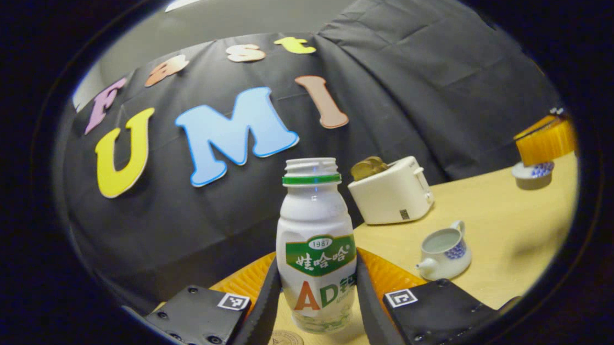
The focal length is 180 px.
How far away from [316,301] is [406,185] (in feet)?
1.278

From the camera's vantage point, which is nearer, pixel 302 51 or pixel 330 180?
pixel 330 180

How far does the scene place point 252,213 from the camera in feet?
1.659

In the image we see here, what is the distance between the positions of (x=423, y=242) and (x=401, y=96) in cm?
72.3

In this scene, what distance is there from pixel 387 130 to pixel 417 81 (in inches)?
11.88

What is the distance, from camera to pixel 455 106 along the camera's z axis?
0.453 metres

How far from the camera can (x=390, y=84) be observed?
0.658m

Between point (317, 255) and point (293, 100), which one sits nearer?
point (317, 255)

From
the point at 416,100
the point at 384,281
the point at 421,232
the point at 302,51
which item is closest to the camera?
the point at 384,281

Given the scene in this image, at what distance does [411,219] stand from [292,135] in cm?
48.0

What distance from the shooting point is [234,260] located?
0.453 meters

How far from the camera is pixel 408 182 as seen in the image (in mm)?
386

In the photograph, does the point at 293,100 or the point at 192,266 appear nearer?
the point at 192,266

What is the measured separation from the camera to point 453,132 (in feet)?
1.576

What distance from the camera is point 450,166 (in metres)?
0.570

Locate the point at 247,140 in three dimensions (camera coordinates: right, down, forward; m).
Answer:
(-0.195, -0.119, 0.547)

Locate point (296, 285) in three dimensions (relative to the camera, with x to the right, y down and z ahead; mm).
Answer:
(-7, 83, 91)

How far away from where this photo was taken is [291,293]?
0.095 m

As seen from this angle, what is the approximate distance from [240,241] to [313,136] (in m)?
0.477

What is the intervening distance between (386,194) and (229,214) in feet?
1.494

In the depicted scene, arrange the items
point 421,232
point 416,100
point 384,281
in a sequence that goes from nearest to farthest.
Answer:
point 384,281 → point 421,232 → point 416,100

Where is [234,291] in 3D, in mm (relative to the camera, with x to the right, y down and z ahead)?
(-42, 75, 70)

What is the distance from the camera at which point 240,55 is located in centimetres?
60.8
